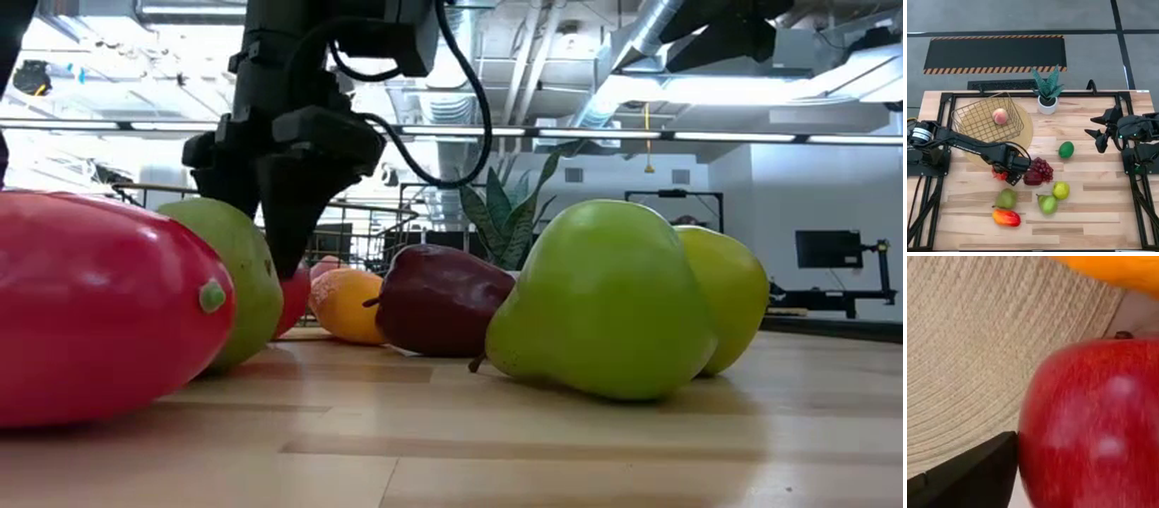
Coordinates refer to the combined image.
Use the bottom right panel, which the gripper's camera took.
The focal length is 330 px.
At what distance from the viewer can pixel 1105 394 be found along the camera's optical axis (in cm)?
8.5

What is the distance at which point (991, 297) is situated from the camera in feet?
0.499

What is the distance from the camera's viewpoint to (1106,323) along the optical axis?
0.141 meters

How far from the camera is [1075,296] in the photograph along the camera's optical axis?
14.1cm

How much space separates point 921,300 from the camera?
16.3cm

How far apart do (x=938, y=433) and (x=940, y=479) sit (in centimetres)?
11.3

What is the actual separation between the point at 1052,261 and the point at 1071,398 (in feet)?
0.241

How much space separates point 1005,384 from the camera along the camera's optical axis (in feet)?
0.539

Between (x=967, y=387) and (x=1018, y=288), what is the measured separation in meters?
0.055

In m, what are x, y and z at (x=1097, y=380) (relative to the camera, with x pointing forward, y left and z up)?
(0.087, -0.017, 0.000)

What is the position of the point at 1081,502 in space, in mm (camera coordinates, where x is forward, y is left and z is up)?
(88, -13, -33)

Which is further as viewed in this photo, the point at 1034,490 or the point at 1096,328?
the point at 1096,328

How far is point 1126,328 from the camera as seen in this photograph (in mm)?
140

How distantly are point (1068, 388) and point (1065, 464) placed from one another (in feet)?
0.068

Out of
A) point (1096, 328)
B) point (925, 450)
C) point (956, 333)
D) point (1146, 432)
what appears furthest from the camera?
point (925, 450)

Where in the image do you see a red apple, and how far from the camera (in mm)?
(1130, 447), 81 mm

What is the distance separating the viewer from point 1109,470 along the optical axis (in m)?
0.083

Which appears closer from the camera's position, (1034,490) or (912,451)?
(1034,490)
